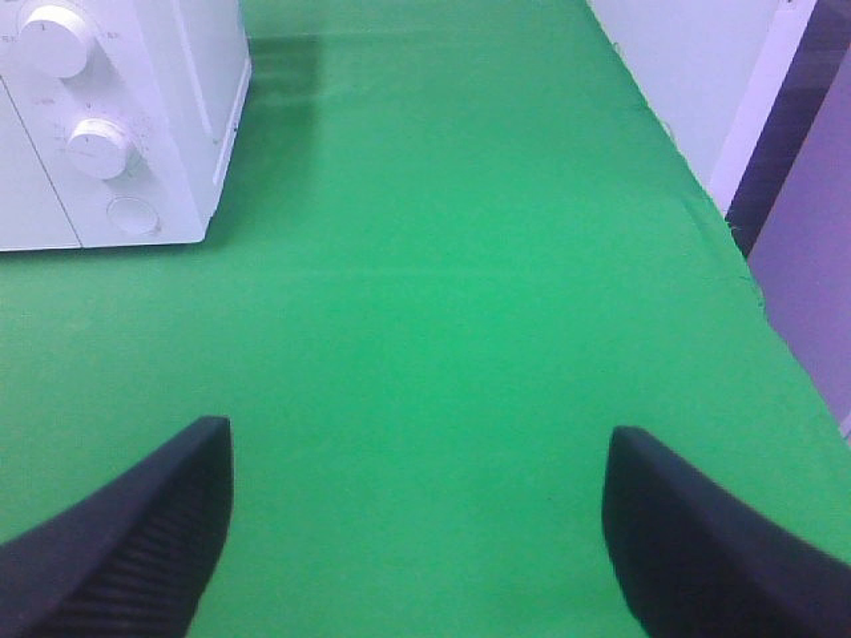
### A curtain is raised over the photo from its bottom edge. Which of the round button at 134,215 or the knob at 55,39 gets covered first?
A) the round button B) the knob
A)

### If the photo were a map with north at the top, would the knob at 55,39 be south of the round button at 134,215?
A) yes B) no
B)

